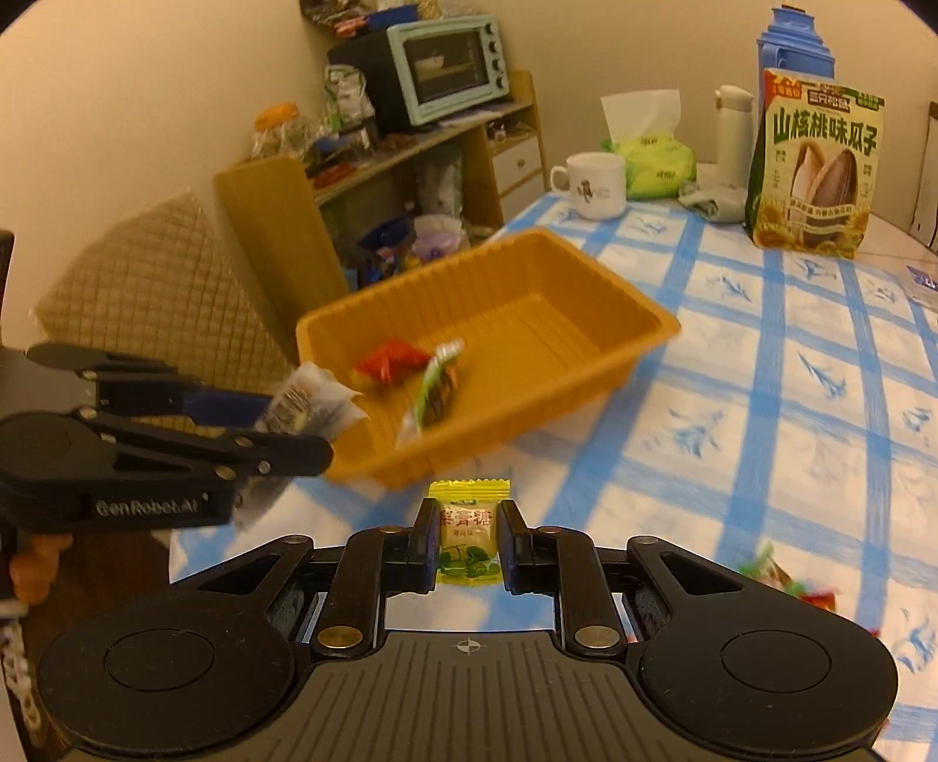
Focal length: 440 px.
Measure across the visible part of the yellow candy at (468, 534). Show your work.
Physical span ≈ 3.5 cm
Opposite edges: (468, 479), (468, 586)
Span in the image = 586 − 479 = 107 px
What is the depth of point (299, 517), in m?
0.32
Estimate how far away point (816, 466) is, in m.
0.25
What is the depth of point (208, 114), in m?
0.75
